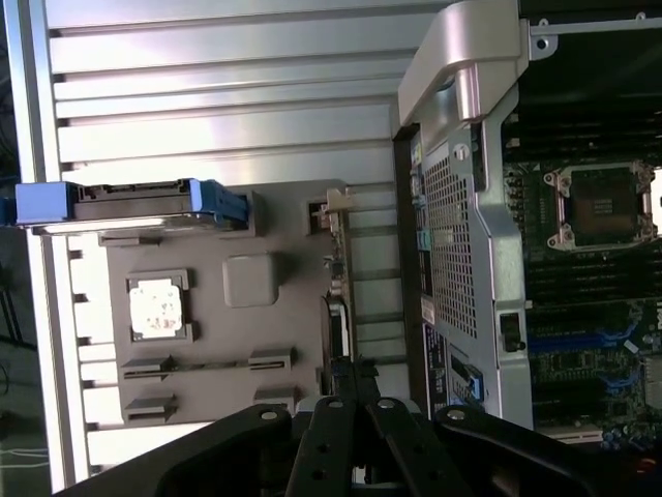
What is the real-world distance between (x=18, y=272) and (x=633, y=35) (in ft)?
4.673

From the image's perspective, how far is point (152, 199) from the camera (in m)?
0.214

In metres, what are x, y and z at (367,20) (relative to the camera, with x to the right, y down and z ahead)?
(0.034, -0.211, 0.366)

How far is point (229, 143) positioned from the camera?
1.207 feet

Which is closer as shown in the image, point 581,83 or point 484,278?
point 484,278

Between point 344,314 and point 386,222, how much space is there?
0.378 feet

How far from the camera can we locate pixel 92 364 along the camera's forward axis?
37.1 centimetres

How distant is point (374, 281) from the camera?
1.224 ft

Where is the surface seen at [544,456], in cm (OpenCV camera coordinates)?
(4.5, 4.2, 8.5)

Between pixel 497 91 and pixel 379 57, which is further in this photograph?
pixel 379 57

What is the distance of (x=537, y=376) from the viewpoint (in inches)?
14.09

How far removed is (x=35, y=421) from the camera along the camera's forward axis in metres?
1.200

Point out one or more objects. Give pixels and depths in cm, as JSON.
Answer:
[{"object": "gpu", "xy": [337, 294], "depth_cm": 30.3}]

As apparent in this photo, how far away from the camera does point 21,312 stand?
1157mm

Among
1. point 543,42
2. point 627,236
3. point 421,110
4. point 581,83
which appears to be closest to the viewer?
point 543,42

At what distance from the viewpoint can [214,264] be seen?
362 mm

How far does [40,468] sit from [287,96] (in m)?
1.416

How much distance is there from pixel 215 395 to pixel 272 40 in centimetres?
32.3
